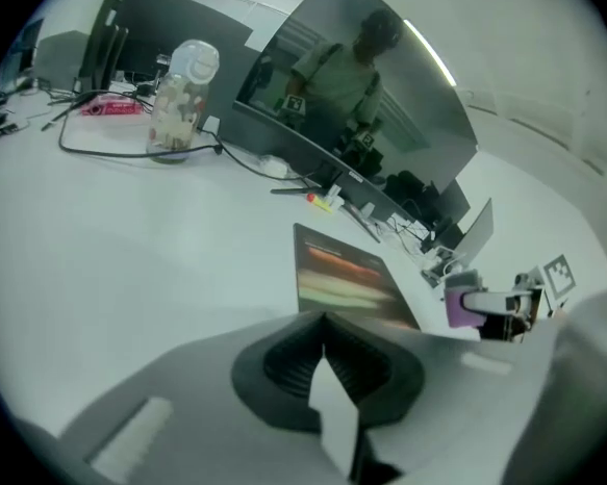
Operator: What's the camera's distance to the surface at (436, 207)?
[a] 113.5 cm
[b] 77.3 cm
[c] 244.4 cm
[d] 166.5 cm
Robot: b
Operator: What distance is there between the surface at (436, 207) and the surface at (436, 149)?
[a] 95.7 cm
[b] 137.0 cm
[c] 46.7 cm
[d] 66.8 cm
Robot: d
Operator: More than 75 cm between the camera and the surface at (340, 162)?
[a] Yes
[b] No
Robot: b
Operator: From where the camera sits, does the surface at (456, 318) lie nearer than the surface at (436, 149)?
[a] Yes
[b] No
Robot: a
Operator: From where this photo was taken, how far away is the surface at (412, 147)?
[a] 45.0 cm
[b] 20.3 cm
[c] 13.7 cm
[d] 30.3 cm
Robot: d
